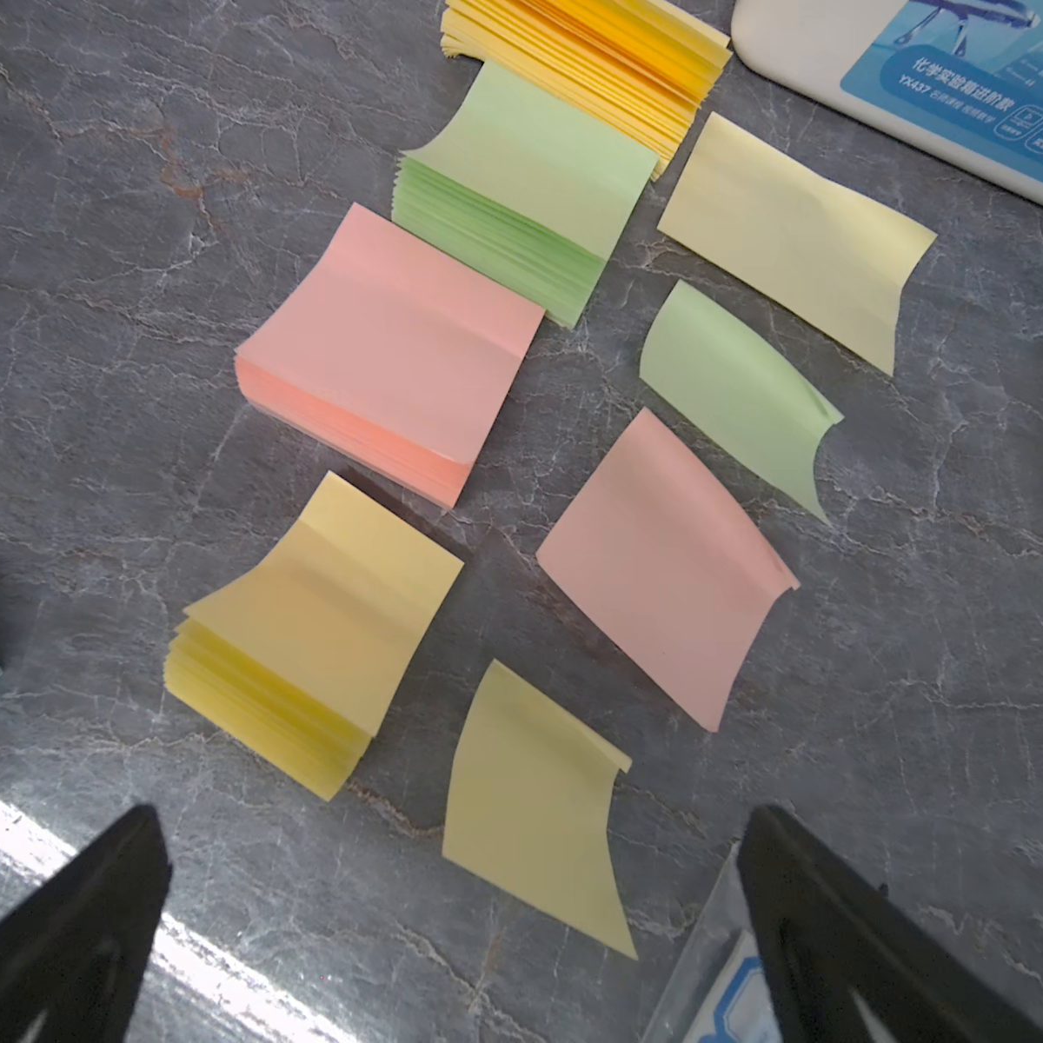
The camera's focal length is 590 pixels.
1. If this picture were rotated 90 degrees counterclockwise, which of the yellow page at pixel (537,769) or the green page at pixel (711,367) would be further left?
the green page
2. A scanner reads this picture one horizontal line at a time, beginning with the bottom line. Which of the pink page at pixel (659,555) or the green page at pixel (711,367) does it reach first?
the pink page
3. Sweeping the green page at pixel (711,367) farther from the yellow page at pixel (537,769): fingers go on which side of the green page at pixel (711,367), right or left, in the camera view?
left
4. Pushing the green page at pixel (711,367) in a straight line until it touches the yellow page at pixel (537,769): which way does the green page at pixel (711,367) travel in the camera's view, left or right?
left
